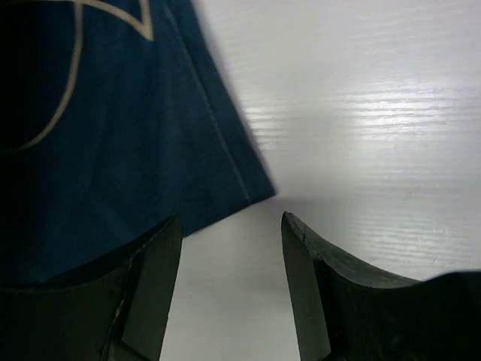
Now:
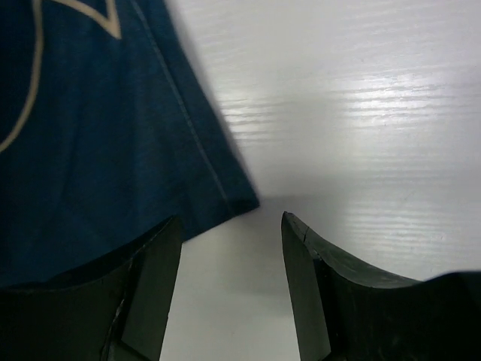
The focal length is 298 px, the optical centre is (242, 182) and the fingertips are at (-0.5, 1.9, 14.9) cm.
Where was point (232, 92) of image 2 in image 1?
[252, 93]
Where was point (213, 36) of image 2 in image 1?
[237, 41]
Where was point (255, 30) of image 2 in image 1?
[274, 37]
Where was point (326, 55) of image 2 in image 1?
[338, 60]
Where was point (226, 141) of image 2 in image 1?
[246, 136]
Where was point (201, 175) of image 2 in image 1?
[222, 166]
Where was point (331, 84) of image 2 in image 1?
[342, 87]
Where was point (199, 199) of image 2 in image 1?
[218, 188]
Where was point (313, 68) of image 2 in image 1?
[326, 72]
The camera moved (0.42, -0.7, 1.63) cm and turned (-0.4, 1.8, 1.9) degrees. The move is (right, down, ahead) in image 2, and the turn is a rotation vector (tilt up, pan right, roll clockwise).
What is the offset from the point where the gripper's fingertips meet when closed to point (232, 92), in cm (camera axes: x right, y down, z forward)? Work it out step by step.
Same point in image 1: (252, 93)
Lens distortion: small
Corrected for the turn = (252, 93) rotated by (0.4, -1.8, -1.9) degrees = (240, 91)
Shift in x = 240 - 232 = 8 px, too small to triangulate
Estimated depth: about 16.2 cm
Right of the camera = (x - centre x) * depth / focal length = (232 - 242) * 16.2 / 298 = -0.5 cm
Down from the camera = (y - centre y) * depth / focal length = (92 - 182) * 16.2 / 298 = -4.9 cm
From the fingertips = (right, down, depth) - fingertips = (-0.5, -4.9, 16.2) - (-0.5, 1.9, 14.9) = (0.0, -6.8, 1.3) cm
If I closed now, would that point be between the fingertips? no
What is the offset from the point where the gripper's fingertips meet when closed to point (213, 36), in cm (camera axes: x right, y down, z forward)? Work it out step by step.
Same point in image 1: (237, 41)
Lens distortion: small
Corrected for the turn = (237, 41) rotated by (0.4, -1.8, -1.9) degrees = (223, 39)
Shift in x = 223 - 213 = 10 px
Pixels from centre = 223 - 242 = -19 px
Depth = (focal length * move right - pixels from centre * move ahead) / shift = (298 * 0.42 - (-19) * 1.63) / 10 = (125.16 - (-30.97)) / 10 = 156.13 / 10 = 15.6 cm
Right of the camera = (x - centre x) * depth / focal length = (213 - 242) * 15.6 / 298 = -1.5 cm
Down from the camera = (y - centre y) * depth / focal length = (36 - 182) * 15.6 / 298 = -7.6 cm
From the fingertips = (right, down, depth) - fingertips = (-1.5, -7.6, 15.6) - (-0.5, 1.9, 14.9) = (-1.0, -9.5, 0.7) cm
If I closed now, would that point be between the fingertips? no
